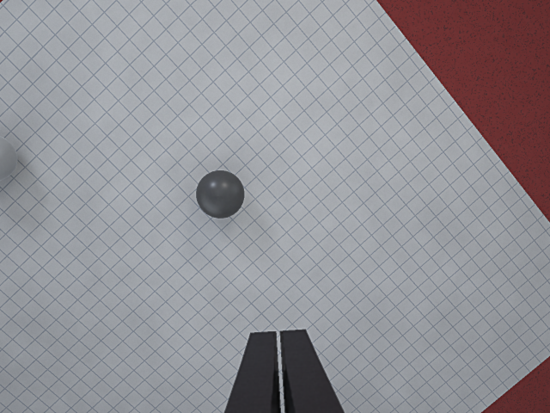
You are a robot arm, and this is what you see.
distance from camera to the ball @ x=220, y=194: 304 millimetres
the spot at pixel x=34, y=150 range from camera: 332 millimetres
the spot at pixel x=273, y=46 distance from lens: 329 millimetres
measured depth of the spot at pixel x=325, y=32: 330 millimetres
